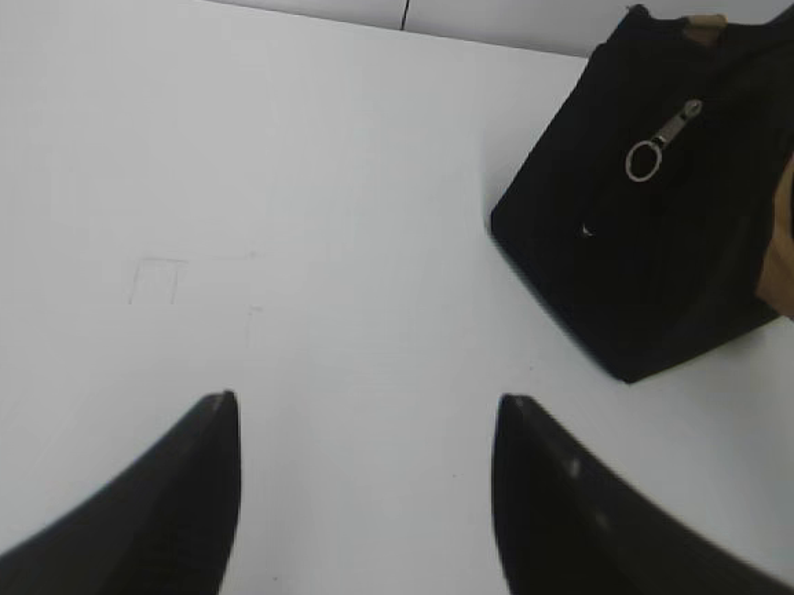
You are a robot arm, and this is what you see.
the zipper at column 657, row 148 in-plane fingertip correction:
Right: 144 mm, up: 9 mm.
forward reach from the fingertips to the zipper at column 657, row 148:
232 mm.
